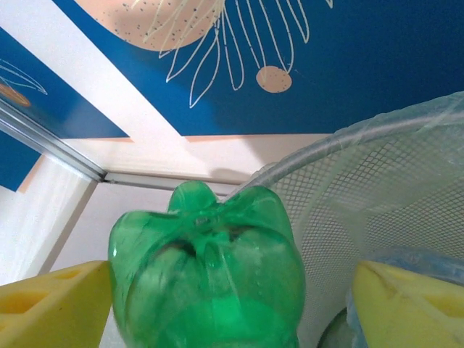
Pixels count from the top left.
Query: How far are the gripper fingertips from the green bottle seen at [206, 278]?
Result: That's about 1.7 centimetres.
